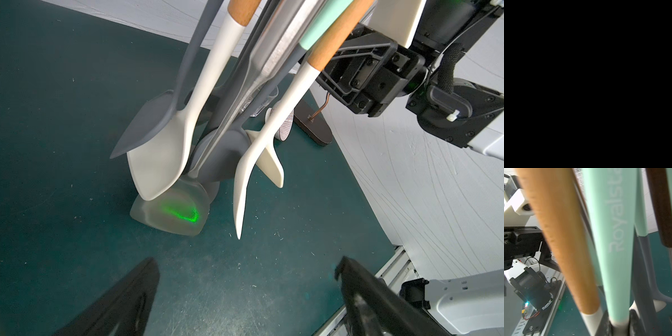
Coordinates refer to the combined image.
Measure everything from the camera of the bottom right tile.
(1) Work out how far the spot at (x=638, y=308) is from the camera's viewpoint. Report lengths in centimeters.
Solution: 9.6 cm
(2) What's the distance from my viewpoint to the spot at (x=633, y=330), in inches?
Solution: 2.9 in
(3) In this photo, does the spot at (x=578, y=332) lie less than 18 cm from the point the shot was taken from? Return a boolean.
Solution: False
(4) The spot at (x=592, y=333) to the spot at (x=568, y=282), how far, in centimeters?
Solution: 4.1 cm
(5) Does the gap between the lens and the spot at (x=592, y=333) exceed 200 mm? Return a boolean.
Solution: False
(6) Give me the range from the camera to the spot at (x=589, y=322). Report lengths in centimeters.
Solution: 10.3 cm
